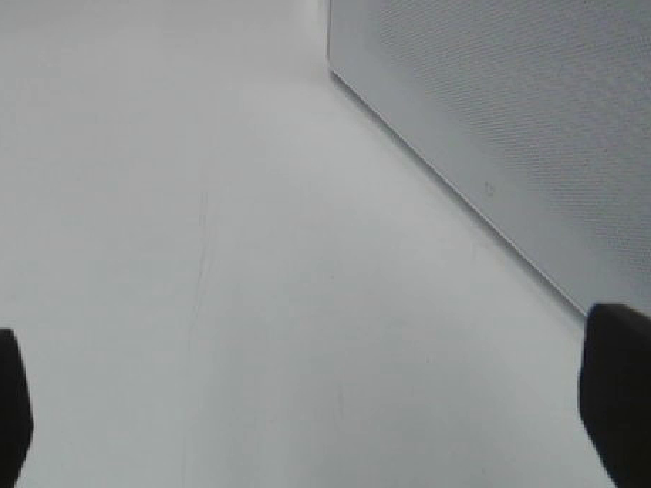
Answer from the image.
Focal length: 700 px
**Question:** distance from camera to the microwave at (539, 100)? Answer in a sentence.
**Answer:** Relative to the camera, the microwave at (539, 100) sits at a depth of 36.2 centimetres.

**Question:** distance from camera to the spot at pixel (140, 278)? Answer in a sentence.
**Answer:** Relative to the camera, the spot at pixel (140, 278) sits at a depth of 42.1 centimetres.

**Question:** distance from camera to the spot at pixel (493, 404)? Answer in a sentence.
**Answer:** Relative to the camera, the spot at pixel (493, 404) sits at a depth of 37.8 centimetres.

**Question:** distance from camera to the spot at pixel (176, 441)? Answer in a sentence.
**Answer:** Relative to the camera, the spot at pixel (176, 441) sits at a depth of 36.2 centimetres.

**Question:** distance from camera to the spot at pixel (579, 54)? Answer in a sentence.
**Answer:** Relative to the camera, the spot at pixel (579, 54) sits at a depth of 32.8 centimetres.

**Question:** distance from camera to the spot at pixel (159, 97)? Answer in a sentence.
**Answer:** Relative to the camera, the spot at pixel (159, 97) sits at a depth of 52.0 centimetres.

